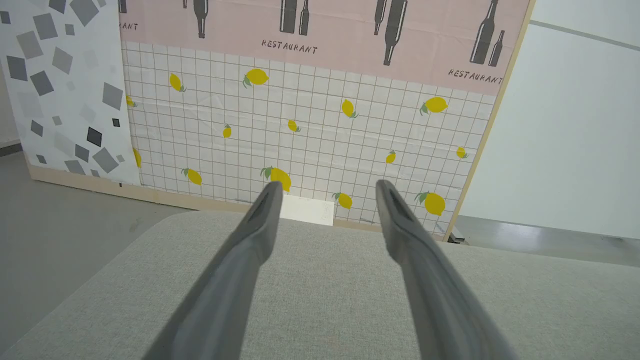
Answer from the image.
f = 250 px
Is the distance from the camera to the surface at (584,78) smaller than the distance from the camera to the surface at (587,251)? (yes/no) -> Yes
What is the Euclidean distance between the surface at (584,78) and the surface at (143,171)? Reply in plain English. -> My estimate is 177.3 centimeters.
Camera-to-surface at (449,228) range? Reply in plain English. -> Its depth is about 94.8 centimeters.
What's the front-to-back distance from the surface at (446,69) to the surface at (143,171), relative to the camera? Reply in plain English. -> 22.5 centimeters behind.
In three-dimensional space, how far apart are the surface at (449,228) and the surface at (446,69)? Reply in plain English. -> It comes to 58.7 centimeters.
